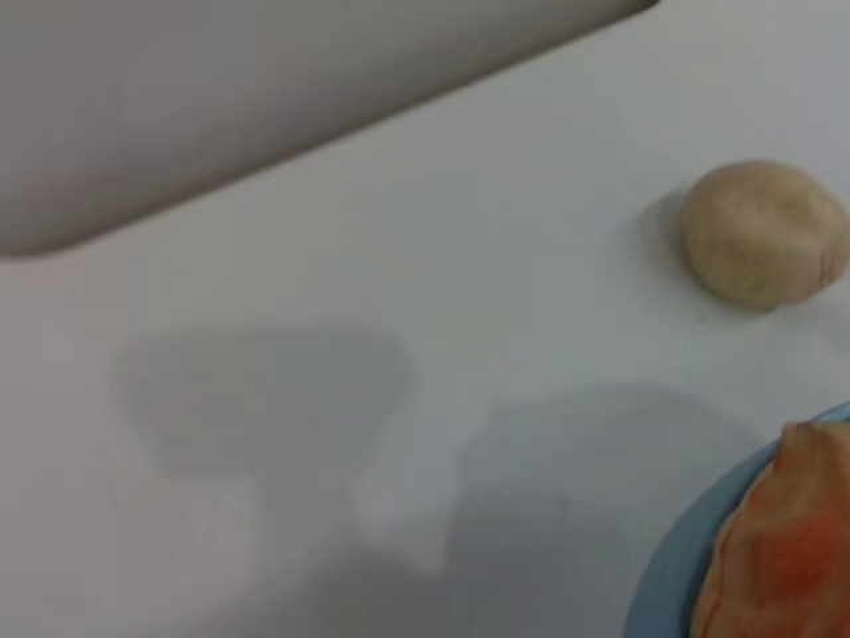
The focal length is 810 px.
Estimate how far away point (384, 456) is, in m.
0.291
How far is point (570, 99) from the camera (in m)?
0.379
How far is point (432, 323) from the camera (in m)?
0.317
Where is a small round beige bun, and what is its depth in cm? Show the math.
Pixel: (764, 235)
Edges: (742, 162), (789, 305)
Size in pixels = sqrt((789 - 742)^2 + (305 - 162)^2) = 151 px
Physical size: about 5.9 cm
Distance from the camera = focal length * physical size / size in pixels = 810 * 5.9 / 151 = 31.6 cm
